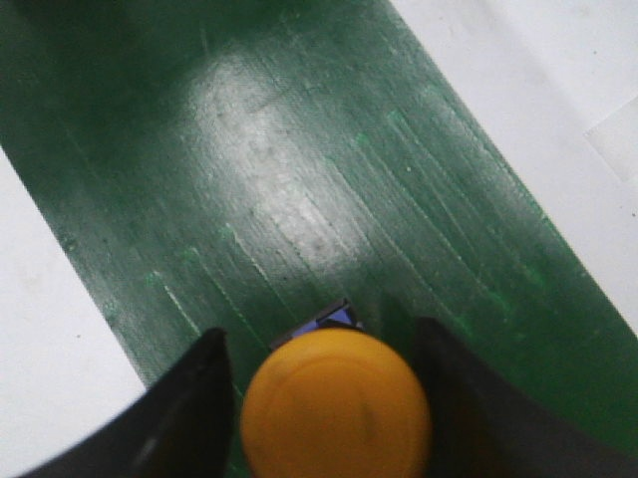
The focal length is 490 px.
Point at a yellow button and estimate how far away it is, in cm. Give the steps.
Pixel: (335, 405)
Edges: (244, 403), (426, 403)
Apparent span = 426 - 244 = 182 px
Real span ≈ 3.6 cm
Depth = focal length × real span / apparent span = 490 × 3.6 / 182 = 9.7 cm
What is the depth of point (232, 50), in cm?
17.8
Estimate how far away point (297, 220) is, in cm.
17.0
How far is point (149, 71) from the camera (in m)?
0.179
